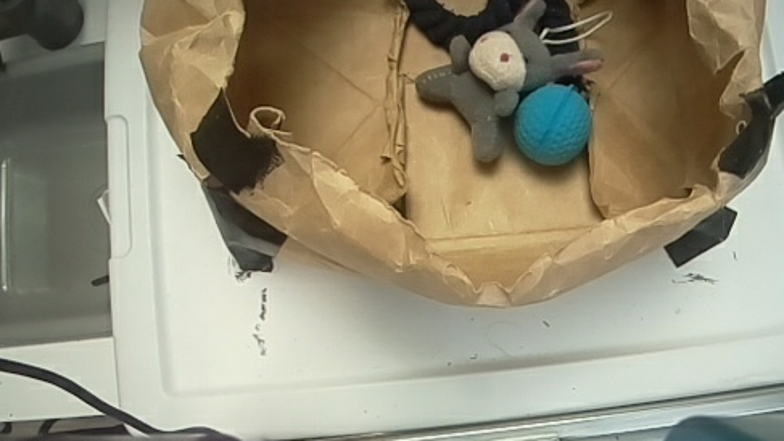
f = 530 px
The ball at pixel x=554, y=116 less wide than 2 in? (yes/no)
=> Yes
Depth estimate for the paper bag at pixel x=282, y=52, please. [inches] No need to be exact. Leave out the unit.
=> 12
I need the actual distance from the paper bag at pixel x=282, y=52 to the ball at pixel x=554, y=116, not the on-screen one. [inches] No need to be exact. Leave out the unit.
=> 6
